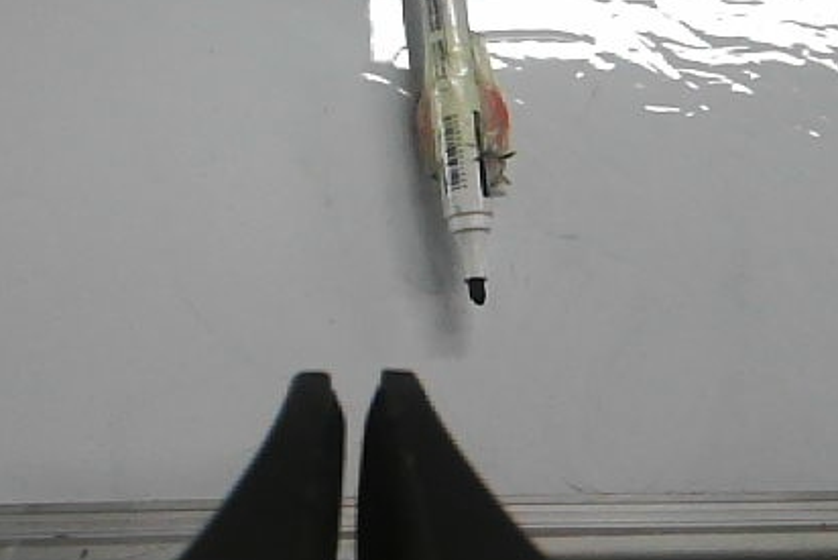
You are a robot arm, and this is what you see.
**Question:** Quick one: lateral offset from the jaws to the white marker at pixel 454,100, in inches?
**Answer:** 1.3 in right

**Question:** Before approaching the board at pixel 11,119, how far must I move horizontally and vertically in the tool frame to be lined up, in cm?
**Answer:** 10.8 cm left / 3.0 cm down

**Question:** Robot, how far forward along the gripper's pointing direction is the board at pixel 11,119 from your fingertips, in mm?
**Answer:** about 213 mm

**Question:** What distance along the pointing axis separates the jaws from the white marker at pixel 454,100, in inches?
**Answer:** about 7.6 in

